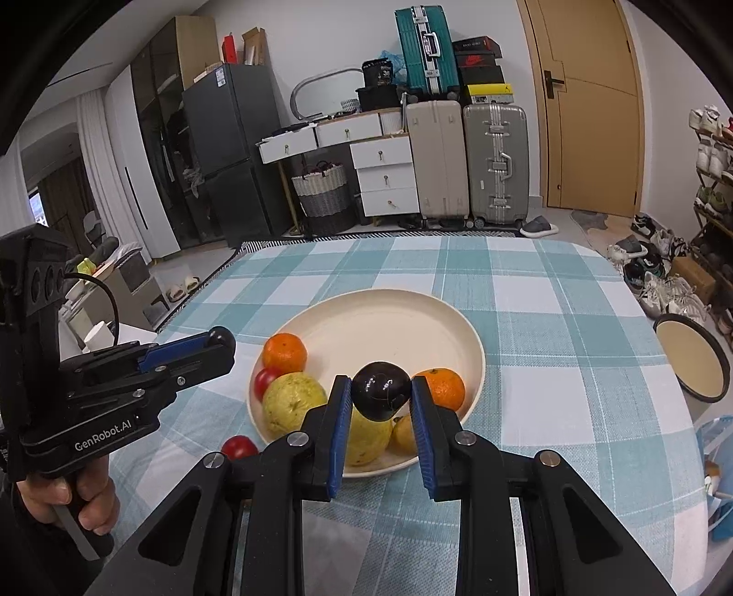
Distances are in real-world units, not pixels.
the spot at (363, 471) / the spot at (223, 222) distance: 2.37 meters.
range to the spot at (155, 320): 1.36 meters.
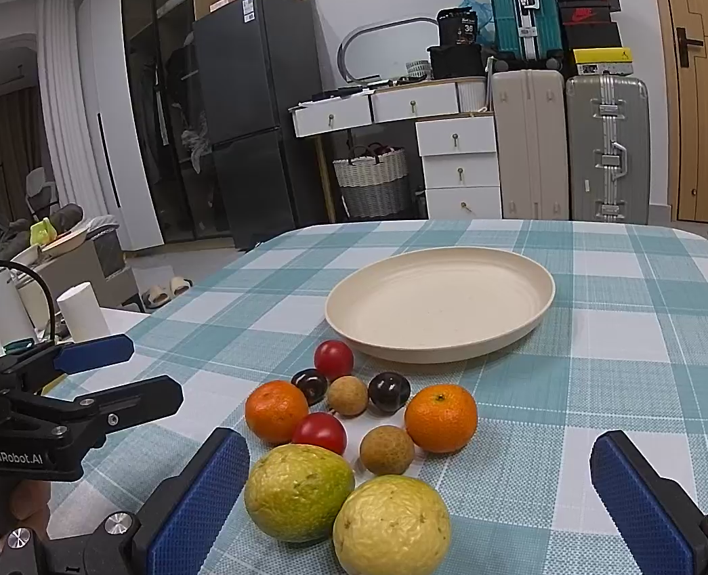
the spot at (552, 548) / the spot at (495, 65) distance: 1.89 meters.
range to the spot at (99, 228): 1.67 meters.
